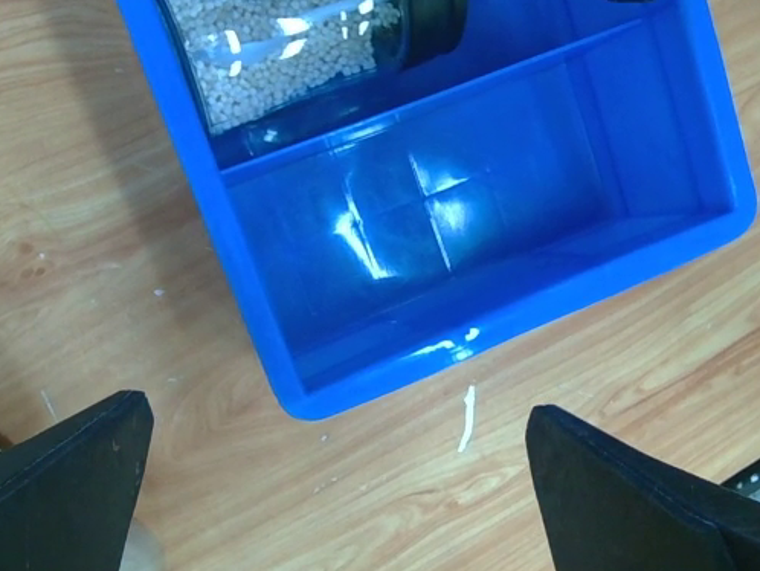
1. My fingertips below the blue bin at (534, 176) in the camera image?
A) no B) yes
B)
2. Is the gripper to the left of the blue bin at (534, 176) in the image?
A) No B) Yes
B)
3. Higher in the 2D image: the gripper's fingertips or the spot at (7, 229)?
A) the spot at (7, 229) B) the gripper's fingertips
A)
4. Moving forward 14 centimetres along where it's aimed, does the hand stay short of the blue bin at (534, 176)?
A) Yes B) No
A)
